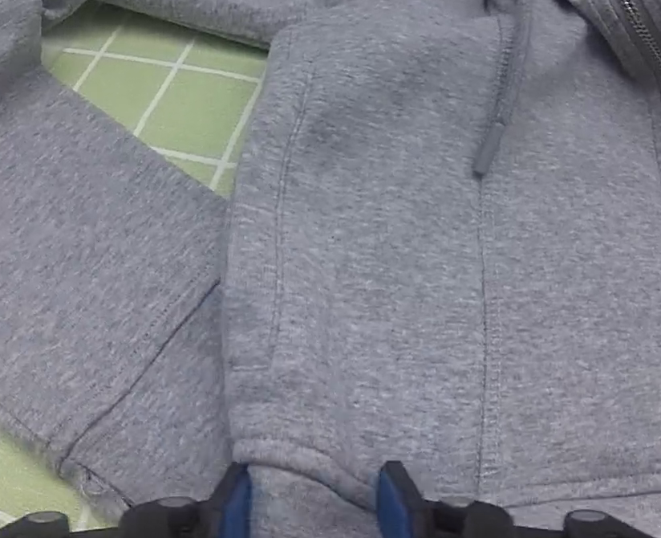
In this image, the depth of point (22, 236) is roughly 19 centimetres.
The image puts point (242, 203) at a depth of 17 centimetres.
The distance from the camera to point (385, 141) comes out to 20 centimetres.
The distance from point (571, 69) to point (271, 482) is 20 centimetres.
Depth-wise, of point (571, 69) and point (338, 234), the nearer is point (338, 234).
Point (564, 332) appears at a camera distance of 18 centimetres.
